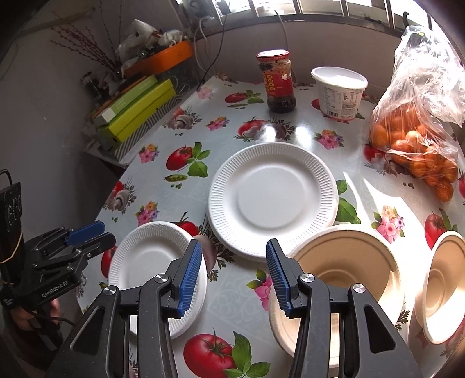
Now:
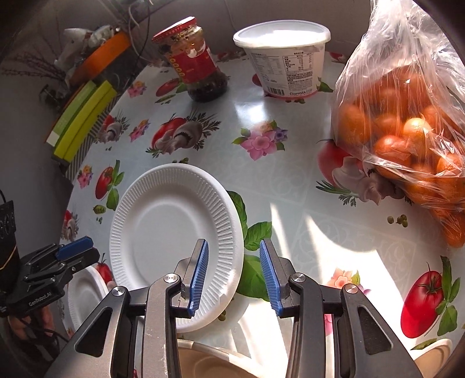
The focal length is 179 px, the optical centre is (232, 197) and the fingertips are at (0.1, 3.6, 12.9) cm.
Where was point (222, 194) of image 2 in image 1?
[321, 161]
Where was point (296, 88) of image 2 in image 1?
[345, 113]
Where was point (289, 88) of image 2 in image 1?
[341, 112]
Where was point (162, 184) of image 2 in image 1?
[270, 154]
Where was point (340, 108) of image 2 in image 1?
[375, 124]
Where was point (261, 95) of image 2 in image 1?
[321, 115]
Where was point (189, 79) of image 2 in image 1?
[276, 94]
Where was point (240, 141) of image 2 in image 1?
[316, 139]
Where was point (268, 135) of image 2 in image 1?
[332, 138]
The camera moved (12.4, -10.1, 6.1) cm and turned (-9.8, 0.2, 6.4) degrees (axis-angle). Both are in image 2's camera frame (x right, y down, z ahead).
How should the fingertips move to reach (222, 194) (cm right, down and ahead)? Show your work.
In image 1: (321, 161)
Lens distortion: too large to triangulate
Depth by eye ≈ 15.3 cm
Right of the camera = (x - centre x) · depth / focal length = (222 - 232) · 15.3 / 179 = -0.9 cm
Down from the camera = (y - centre y) · depth / focal length = (194 - 197) · 15.3 / 179 = -0.3 cm
From the fingertips = (right, down, depth) - fingertips = (-0.9, -0.3, 15.3) - (0.1, 3.6, 12.9) = (-1.0, -3.9, 2.4) cm
Is that point where the fingertips would close? no
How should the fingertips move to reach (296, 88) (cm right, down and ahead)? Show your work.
In image 1: (345, 113)
Lens distortion: too large to triangulate
Depth by eye ≈ 18.0 cm
Right of the camera ≈ 7.9 cm
Down from the camera ≈ -13.4 cm
From the fingertips = (right, down, depth) - fingertips = (7.9, -13.4, 18.0) - (0.1, 3.6, 12.9) = (7.8, -17.0, 5.1) cm
Is that point where the fingertips would close? no
